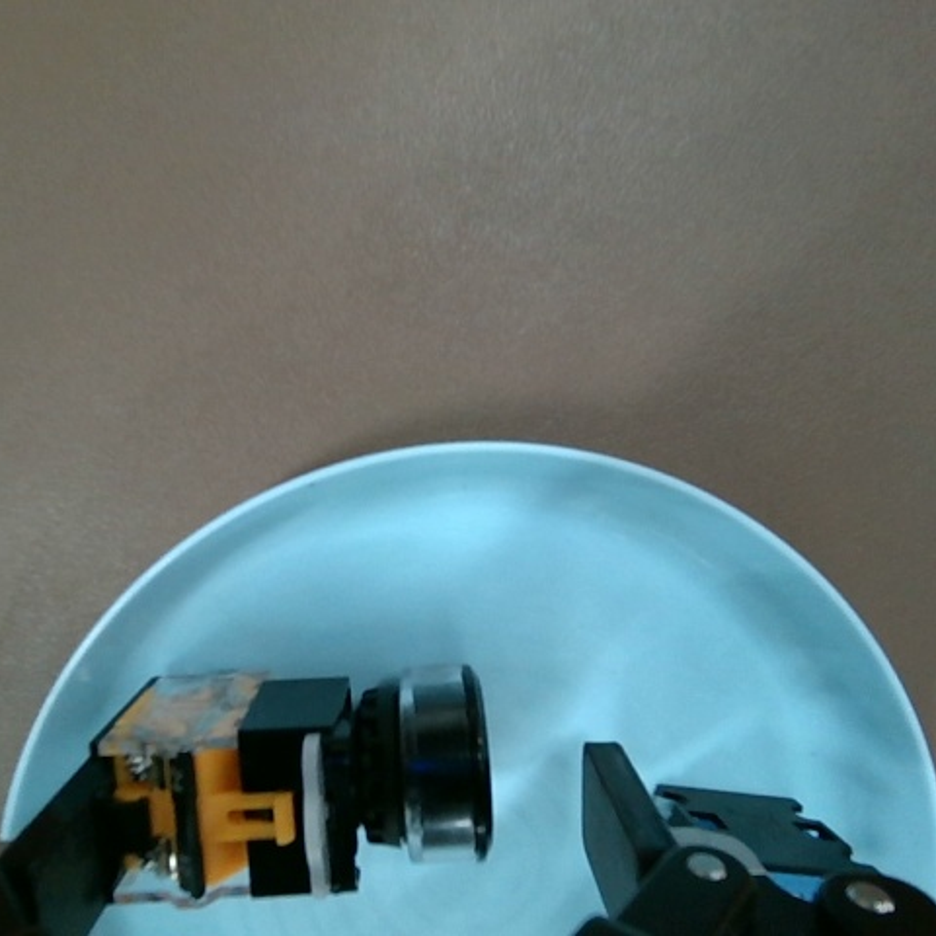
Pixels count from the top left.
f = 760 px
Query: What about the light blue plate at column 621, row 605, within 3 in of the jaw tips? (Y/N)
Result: Y
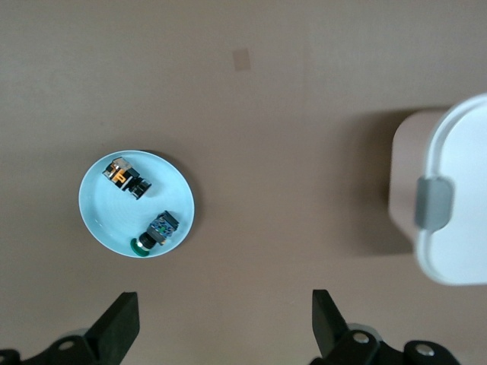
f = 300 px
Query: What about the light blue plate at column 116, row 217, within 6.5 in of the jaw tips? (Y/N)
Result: N
